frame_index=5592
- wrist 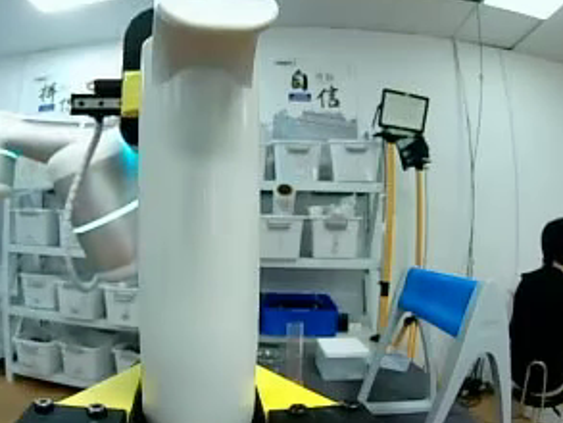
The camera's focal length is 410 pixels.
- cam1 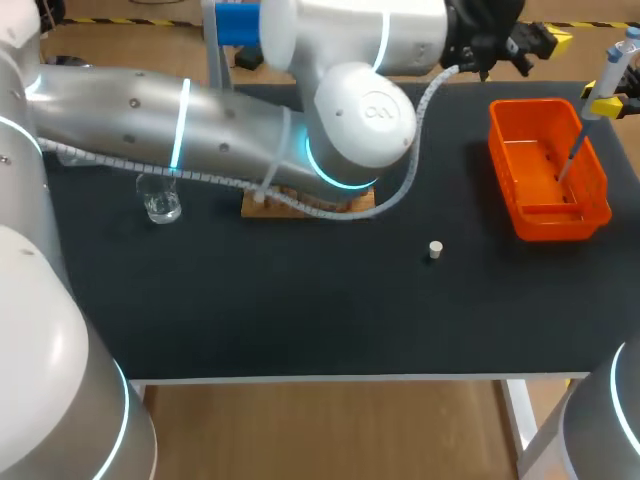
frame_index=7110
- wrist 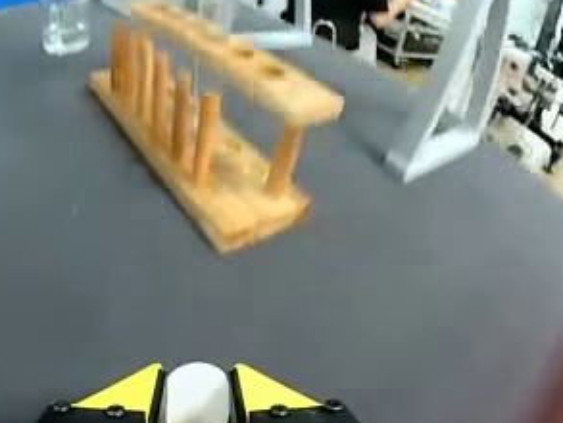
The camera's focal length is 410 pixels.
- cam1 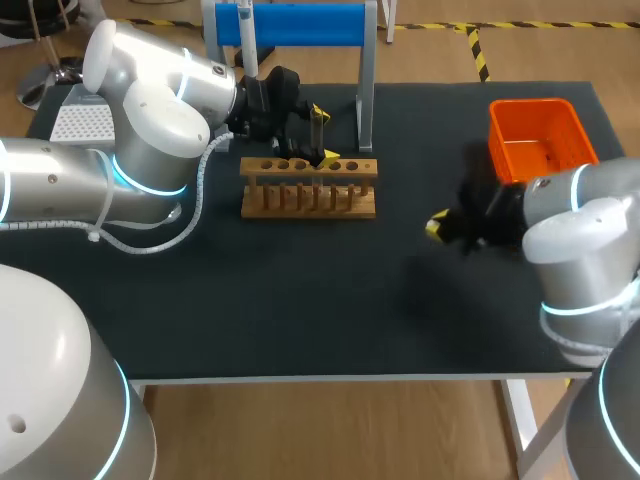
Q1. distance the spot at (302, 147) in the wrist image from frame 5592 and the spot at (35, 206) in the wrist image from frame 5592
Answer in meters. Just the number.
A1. 2.00

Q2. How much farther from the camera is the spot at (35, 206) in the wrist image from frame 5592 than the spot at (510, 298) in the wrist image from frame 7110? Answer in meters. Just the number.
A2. 2.38

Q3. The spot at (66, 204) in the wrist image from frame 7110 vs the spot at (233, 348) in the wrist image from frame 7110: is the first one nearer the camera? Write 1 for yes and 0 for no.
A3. 0

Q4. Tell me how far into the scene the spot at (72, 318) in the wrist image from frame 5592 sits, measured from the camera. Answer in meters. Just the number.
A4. 2.12

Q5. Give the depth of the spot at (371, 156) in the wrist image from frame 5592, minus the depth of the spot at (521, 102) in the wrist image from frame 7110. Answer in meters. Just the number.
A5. -0.58

